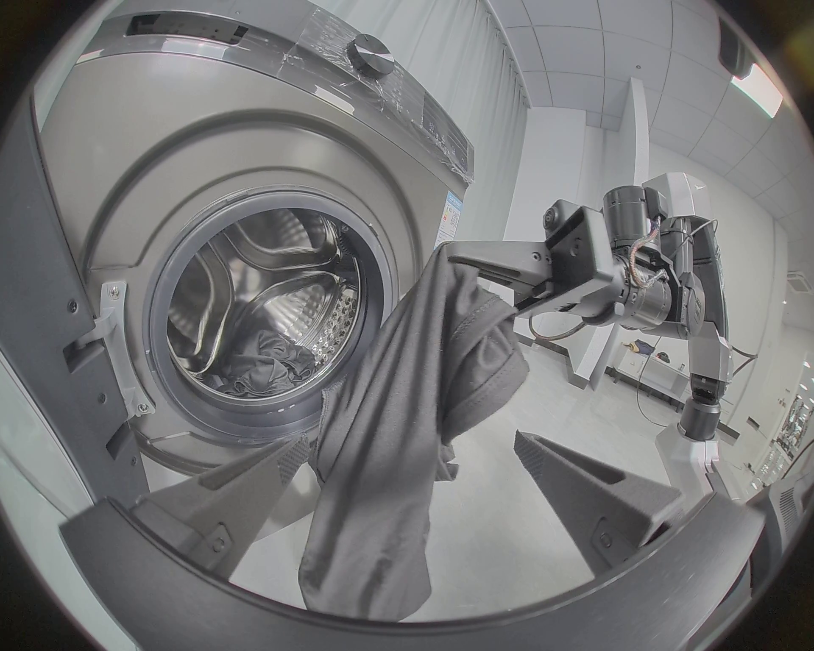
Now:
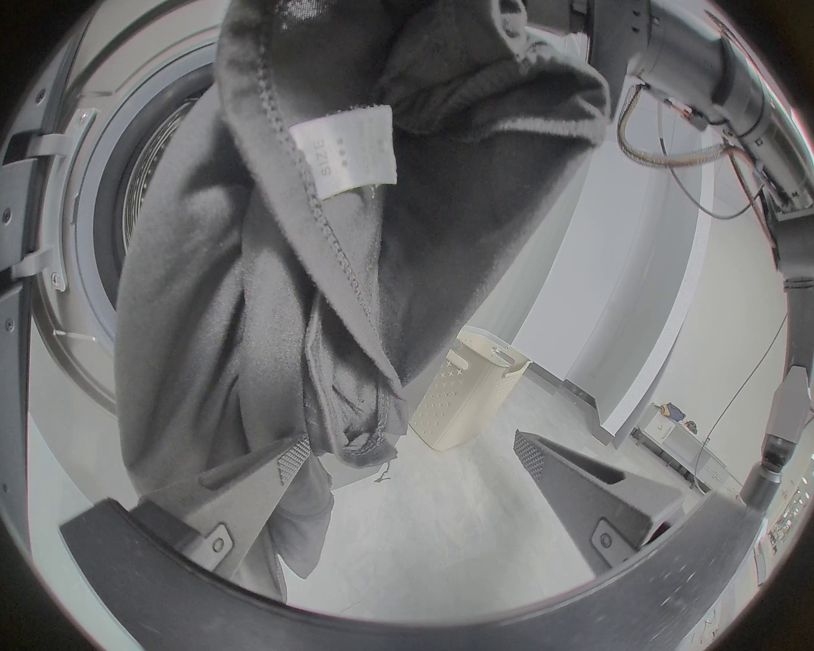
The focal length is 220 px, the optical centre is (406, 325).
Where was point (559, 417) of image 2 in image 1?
[536, 373]
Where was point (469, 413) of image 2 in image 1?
hidden
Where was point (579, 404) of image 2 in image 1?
[552, 357]
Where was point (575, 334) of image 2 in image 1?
hidden
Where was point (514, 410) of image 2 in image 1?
hidden
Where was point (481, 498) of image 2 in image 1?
[478, 457]
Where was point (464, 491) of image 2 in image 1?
[463, 454]
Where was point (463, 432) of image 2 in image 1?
hidden
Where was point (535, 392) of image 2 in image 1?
hidden
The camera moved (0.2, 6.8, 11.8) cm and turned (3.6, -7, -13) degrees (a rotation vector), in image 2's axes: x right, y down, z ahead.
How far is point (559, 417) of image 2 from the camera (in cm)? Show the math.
Same point in image 1: (536, 373)
Lens distortion: too large to triangulate
Depth by eye ≈ 128.6 cm
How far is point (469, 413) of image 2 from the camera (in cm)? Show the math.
Same point in image 1: hidden, so can't triangulate
Depth by eye ≈ 58.8 cm
